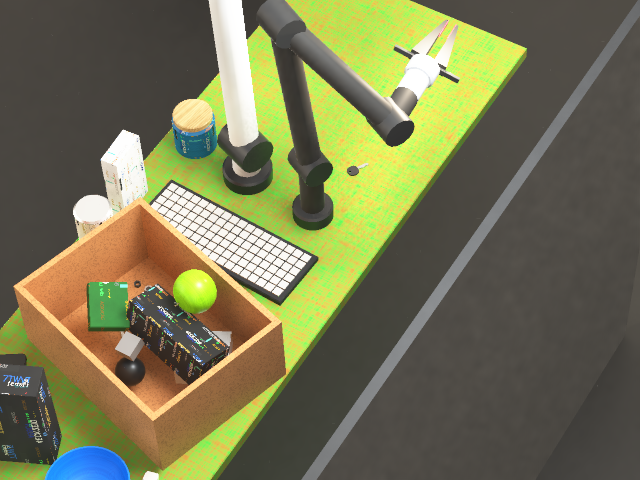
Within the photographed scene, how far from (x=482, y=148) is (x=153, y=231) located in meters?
1.56

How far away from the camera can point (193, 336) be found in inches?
135.96

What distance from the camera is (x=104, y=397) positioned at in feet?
11.30

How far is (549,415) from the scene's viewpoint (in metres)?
4.21

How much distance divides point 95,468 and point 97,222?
1.627ft

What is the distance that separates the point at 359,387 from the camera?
4.54 m

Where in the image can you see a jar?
(194, 129)

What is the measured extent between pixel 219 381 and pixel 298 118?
505 mm

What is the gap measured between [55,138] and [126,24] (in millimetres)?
441

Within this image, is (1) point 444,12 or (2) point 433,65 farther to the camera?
(1) point 444,12

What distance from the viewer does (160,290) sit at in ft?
11.53

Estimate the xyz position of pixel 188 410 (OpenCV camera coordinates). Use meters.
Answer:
(-0.232, 0.301, 3.363)

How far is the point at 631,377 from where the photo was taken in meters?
4.53

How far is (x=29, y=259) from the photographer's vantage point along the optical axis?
189.15 inches

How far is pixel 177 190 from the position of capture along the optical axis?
380.1 cm

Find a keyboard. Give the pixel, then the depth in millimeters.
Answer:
[235,243], 3716 millimeters

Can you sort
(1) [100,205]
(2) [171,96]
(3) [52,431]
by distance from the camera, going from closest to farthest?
(3) [52,431]
(1) [100,205]
(2) [171,96]

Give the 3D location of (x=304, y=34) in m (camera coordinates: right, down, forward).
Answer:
(-0.027, -0.356, 3.301)

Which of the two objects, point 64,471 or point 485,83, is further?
point 485,83
